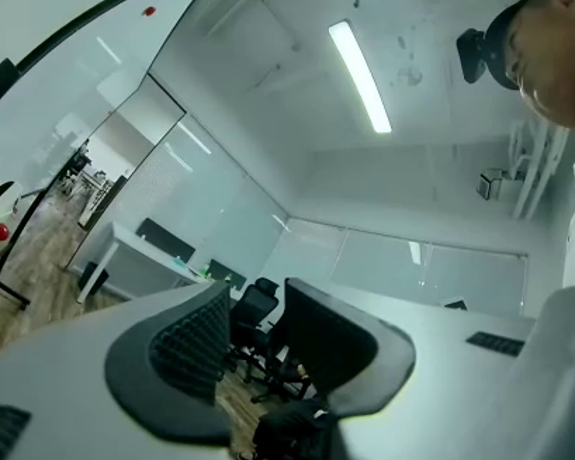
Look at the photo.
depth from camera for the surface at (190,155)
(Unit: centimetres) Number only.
236.1
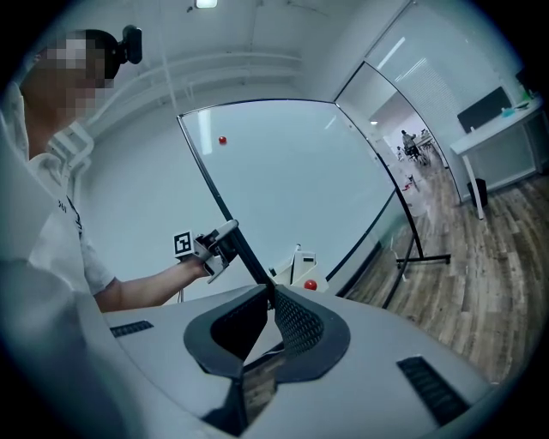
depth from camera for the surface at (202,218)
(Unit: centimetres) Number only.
111.1
